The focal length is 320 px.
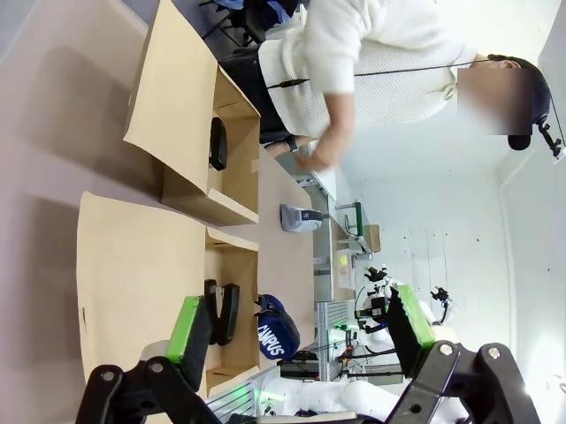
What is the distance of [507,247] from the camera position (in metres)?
3.054

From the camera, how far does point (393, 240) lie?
11.856 ft

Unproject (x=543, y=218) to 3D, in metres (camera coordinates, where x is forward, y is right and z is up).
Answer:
(2.376, 2.519, -0.019)

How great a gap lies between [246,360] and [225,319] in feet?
0.306

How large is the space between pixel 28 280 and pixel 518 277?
3.844 m

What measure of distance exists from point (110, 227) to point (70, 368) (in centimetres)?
17.8

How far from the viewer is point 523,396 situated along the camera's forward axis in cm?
6.6

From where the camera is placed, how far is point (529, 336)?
93.85 inches

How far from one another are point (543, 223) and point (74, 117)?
136.05 inches

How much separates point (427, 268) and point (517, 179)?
4.839 ft

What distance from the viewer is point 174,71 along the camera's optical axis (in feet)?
1.129

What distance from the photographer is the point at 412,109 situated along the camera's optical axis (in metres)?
0.829

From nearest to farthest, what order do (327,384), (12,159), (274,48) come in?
(12,159) → (274,48) → (327,384)

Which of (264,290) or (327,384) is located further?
(327,384)

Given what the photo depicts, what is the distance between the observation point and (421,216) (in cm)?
357.9

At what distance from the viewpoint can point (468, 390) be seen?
0.289 ft

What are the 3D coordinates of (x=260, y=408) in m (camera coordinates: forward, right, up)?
(0.940, -0.076, -0.643)

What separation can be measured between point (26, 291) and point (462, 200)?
13.173 feet

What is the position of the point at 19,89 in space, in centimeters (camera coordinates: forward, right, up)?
(24.1, -28.4, 13.7)

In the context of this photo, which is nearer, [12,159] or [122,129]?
[12,159]

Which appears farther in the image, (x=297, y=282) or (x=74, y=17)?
(x=297, y=282)

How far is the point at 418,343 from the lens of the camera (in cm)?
10.1

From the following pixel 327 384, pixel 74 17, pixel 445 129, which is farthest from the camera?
pixel 445 129
